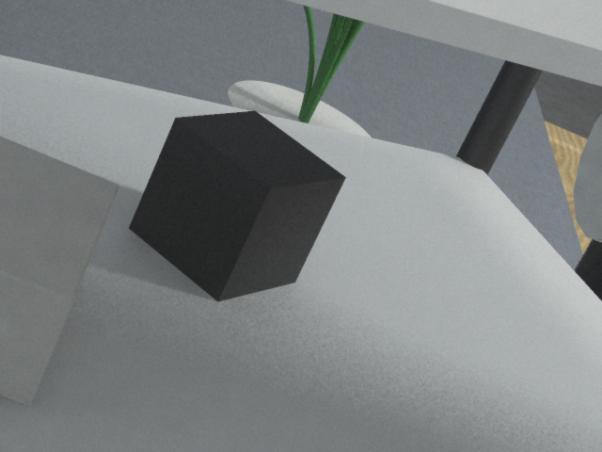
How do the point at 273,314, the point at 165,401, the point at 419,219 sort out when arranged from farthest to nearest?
the point at 419,219 → the point at 273,314 → the point at 165,401

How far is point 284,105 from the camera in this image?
96.3 cm

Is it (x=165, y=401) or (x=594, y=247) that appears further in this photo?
(x=594, y=247)

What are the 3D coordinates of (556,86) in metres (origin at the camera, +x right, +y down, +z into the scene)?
(0.734, -0.402, 4.307)

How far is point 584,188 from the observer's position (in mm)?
885

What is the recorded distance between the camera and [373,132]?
1278mm

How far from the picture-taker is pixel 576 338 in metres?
0.63

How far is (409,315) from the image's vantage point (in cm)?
57.9

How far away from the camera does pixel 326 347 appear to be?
1.738 ft

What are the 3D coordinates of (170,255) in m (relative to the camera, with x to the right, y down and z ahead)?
(-0.047, 0.011, 0.535)

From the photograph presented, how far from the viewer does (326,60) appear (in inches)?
36.57

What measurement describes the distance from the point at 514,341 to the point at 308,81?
383 mm

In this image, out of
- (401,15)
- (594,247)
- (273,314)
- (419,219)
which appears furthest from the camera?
(594,247)

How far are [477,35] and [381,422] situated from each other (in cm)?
20.1

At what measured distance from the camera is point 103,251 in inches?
20.57

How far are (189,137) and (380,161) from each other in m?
0.20

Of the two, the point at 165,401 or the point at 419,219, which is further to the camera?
the point at 419,219

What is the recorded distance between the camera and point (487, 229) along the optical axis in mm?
693

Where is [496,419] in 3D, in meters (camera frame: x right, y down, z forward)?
(0.070, 0.069, 0.535)

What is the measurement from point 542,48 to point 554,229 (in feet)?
3.05

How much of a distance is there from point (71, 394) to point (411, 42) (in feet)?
3.82

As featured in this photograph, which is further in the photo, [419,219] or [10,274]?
[419,219]

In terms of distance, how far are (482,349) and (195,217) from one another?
0.427 ft
